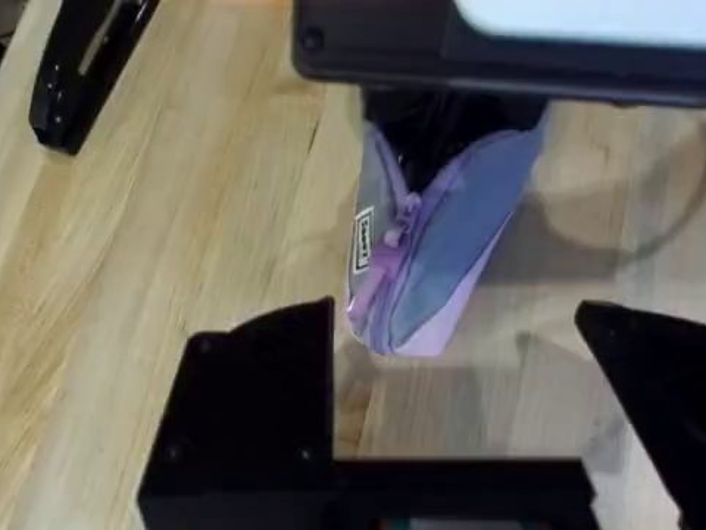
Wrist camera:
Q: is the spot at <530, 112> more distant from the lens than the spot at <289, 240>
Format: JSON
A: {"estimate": false}
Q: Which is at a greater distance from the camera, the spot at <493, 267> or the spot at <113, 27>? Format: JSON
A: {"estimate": "spot at <113, 27>"}
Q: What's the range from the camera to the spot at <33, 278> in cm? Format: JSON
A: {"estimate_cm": 42.1}
